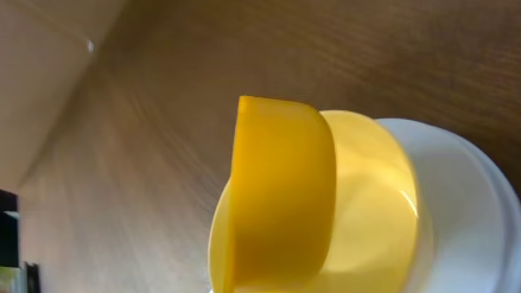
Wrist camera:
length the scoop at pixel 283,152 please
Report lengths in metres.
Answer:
I make the scoop at pixel 283,152 about 0.056 metres.
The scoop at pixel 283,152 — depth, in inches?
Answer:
Roughly 4.2 inches.
